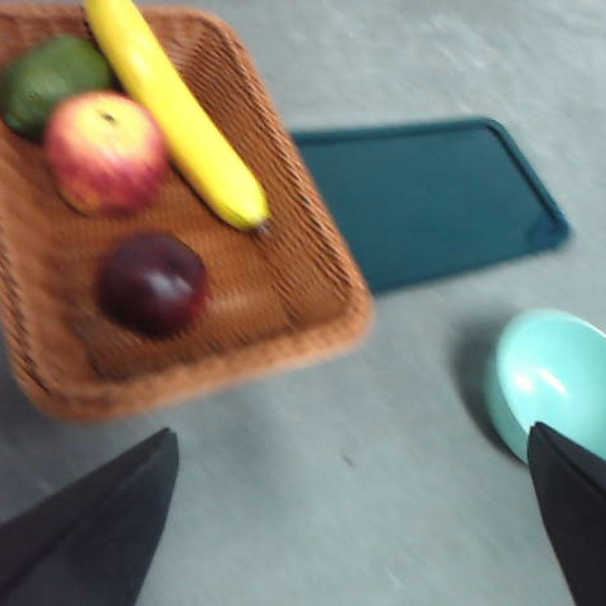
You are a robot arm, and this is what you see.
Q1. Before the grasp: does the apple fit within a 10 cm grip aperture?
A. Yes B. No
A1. A.

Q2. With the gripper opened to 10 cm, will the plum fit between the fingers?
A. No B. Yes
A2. B.

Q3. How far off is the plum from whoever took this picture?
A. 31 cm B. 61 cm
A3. A.

